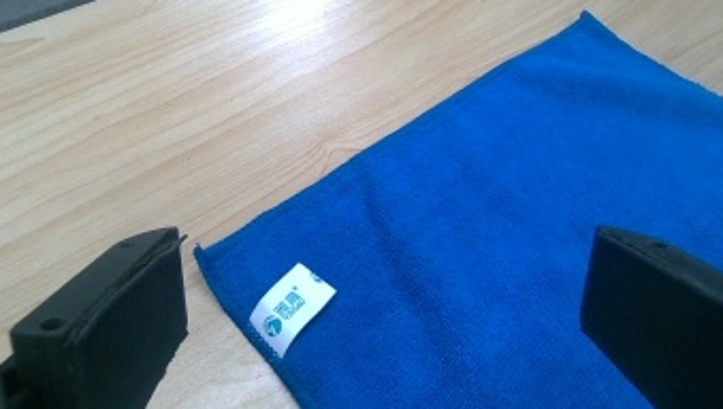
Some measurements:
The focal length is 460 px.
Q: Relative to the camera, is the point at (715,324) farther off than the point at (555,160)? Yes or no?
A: no
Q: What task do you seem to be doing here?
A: Probably picking up or folding a cloth
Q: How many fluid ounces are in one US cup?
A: There are 8 US fluid ounces in one US cup.
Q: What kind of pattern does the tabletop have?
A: Light wood grain
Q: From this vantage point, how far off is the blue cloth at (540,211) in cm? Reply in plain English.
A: By my estimate, the blue cloth at (540,211) is 22.7cm from the camera.
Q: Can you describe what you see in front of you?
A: A blue cloth lies flat on a light wood-grain surface, with a label sewn near one of its corners. My two black gripper fingers are visible at the left and right sides of the view, spread apart. The cloth runs out of view on the right.
